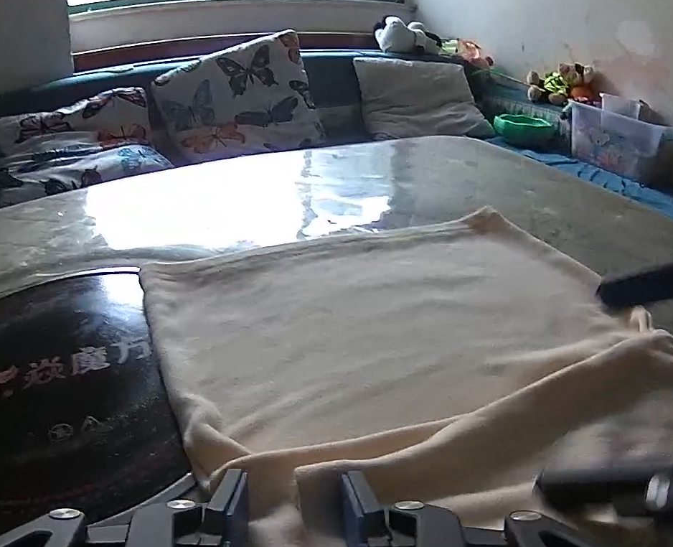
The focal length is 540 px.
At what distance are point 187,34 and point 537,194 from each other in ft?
8.036

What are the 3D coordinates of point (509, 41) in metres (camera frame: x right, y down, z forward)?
(0.902, -1.226, 2.490)

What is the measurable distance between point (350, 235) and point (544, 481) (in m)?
0.266

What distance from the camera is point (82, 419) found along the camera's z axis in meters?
0.217

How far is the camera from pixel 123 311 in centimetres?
30.2

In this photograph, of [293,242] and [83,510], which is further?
[293,242]

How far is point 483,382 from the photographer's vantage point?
237 mm

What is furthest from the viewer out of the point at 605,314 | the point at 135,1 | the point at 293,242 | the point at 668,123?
the point at 135,1

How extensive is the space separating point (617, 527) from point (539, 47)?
8.732 feet

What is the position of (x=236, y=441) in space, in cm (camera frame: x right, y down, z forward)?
(-4.0, 6.7, 20.3)

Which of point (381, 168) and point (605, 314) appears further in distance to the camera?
point (381, 168)

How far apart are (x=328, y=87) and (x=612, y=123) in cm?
117.4

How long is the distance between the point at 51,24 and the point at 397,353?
2.024 meters

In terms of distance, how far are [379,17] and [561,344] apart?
3127 millimetres

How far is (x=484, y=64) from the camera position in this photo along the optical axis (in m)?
2.493

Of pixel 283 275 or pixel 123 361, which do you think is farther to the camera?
pixel 283 275

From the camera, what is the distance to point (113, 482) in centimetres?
18.6

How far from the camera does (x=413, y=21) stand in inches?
119.66

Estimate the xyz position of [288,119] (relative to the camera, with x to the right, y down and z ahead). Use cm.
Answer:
(-17.6, -60.2, 200.7)

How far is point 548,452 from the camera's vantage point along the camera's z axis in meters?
0.190

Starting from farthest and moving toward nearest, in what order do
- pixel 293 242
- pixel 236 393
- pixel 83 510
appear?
pixel 293 242 > pixel 236 393 > pixel 83 510

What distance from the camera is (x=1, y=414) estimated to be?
215 millimetres

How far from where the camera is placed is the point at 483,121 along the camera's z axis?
2234 mm
